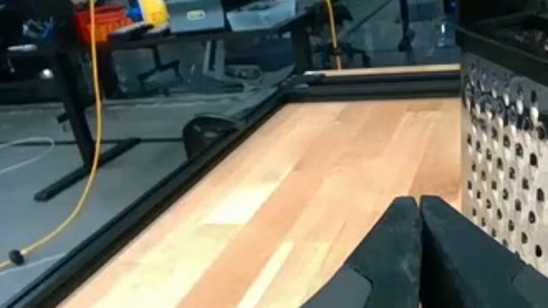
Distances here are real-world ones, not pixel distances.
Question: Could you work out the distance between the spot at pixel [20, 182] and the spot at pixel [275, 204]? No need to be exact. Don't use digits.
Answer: two hundred eighty-four centimetres

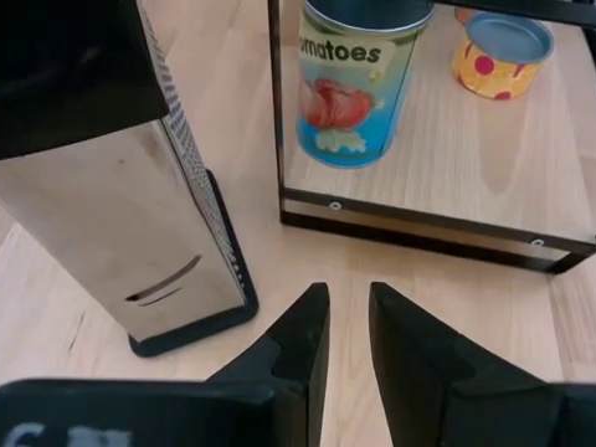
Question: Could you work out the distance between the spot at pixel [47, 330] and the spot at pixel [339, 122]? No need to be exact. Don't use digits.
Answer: twenty-two centimetres

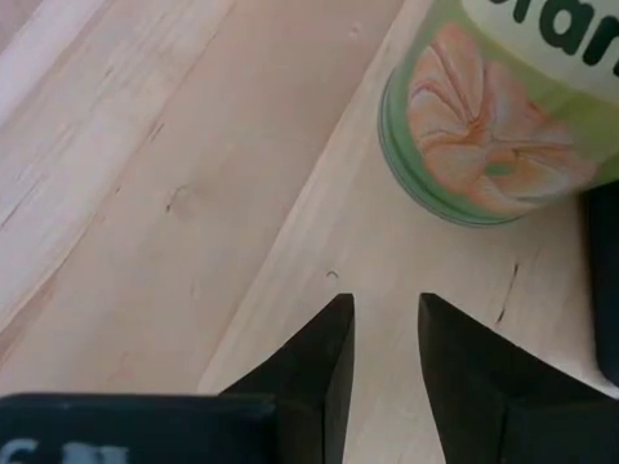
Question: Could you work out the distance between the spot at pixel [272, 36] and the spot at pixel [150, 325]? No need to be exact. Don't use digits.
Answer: nine centimetres

